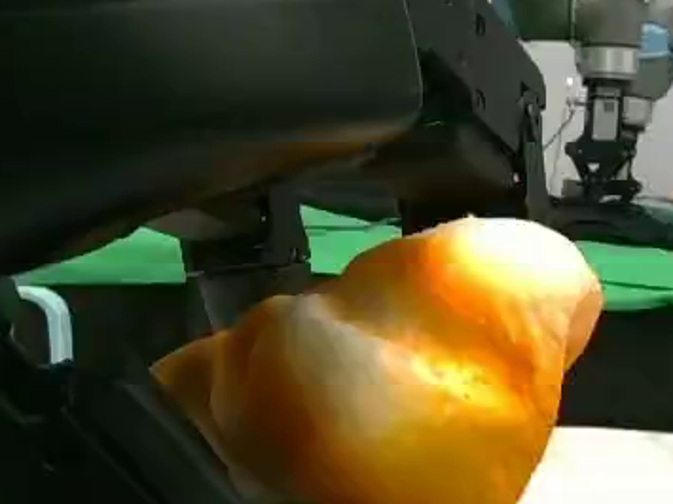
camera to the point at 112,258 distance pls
54.2 cm
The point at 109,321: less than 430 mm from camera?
no
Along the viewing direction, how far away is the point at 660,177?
153.2 cm
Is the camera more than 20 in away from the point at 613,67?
yes
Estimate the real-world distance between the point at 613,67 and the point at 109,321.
62.8 cm
